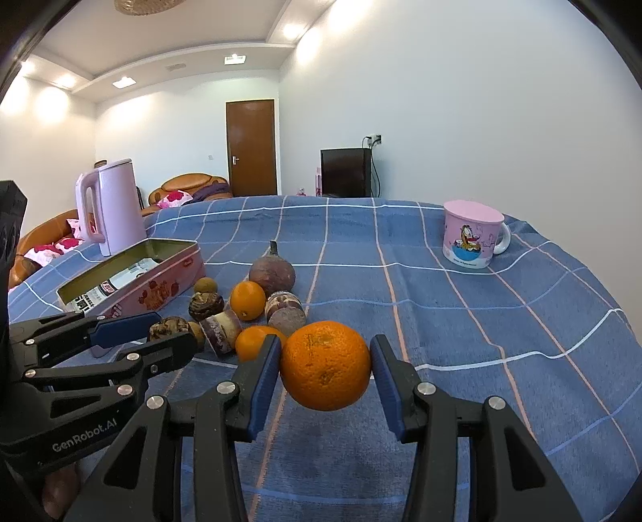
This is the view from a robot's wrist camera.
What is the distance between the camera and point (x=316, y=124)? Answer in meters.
2.421 meters.

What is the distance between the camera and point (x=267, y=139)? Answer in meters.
3.869 meters.

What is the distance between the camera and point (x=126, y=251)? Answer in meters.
0.303 meters.

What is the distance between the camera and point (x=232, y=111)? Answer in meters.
3.387 meters.

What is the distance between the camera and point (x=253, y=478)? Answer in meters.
0.097 meters.

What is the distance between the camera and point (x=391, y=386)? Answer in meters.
0.077 meters.

